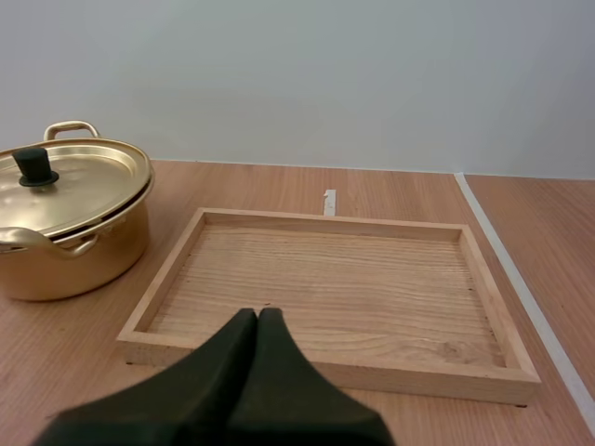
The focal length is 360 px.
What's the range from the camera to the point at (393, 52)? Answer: 39.2 cm
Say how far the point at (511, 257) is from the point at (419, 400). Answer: 18.2 cm
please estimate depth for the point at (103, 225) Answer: 26.0 cm
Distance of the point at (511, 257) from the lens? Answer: 33.2 cm
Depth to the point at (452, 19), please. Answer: 36.7 cm
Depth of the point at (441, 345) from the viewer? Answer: 24.7 cm
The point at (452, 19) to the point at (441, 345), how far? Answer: 32.5 cm
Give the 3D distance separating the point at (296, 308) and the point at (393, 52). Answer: 29.9 cm
